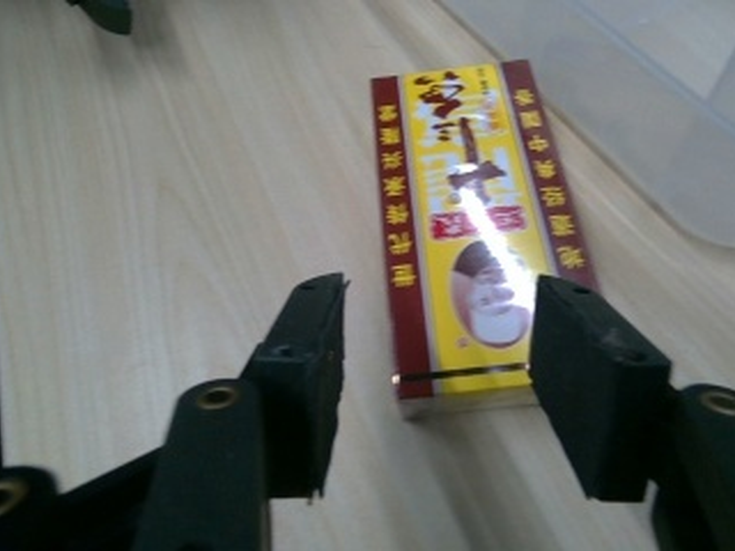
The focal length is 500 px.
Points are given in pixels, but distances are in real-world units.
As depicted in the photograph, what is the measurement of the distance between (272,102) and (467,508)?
174 millimetres

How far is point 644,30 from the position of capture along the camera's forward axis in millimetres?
208

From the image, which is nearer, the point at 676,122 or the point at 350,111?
the point at 676,122

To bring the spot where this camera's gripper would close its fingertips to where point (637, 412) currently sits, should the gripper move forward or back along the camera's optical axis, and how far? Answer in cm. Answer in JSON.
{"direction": "back", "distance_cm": 4.3}

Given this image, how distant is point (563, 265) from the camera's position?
136 mm

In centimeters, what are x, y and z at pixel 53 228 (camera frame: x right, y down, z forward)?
(-12.1, -1.8, 19.7)

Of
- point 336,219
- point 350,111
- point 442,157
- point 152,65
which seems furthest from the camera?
point 152,65

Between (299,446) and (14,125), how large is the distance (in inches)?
9.22

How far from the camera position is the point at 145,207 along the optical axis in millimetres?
196

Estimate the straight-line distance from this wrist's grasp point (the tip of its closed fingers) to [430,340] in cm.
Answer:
2.2

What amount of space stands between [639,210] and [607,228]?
0.047 feet

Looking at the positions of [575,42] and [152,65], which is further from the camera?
[152,65]

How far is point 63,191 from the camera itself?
206 mm

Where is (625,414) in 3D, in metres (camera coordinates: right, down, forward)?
(0.037, 0.020, 0.069)

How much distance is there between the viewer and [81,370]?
0.167 m

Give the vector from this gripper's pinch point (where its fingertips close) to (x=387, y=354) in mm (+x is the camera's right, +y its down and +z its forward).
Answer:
(-8, 18, 44)

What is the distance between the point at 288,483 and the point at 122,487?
0.022m

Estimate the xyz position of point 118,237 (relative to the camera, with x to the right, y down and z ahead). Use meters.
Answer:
(-0.093, -0.014, 0.191)

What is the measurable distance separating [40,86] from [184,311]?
0.153 metres

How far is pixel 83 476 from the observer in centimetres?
15.0

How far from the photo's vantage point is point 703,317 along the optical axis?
0.486ft

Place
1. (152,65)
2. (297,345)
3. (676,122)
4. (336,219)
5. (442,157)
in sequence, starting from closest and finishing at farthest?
(297,345) → (676,122) → (442,157) → (336,219) → (152,65)

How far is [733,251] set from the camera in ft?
0.515

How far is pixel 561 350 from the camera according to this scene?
84 mm

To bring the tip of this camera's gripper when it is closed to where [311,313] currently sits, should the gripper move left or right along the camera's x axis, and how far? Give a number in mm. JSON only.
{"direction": "left", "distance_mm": 23}

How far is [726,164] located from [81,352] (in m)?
0.202

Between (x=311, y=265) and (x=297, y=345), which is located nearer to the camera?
(x=297, y=345)
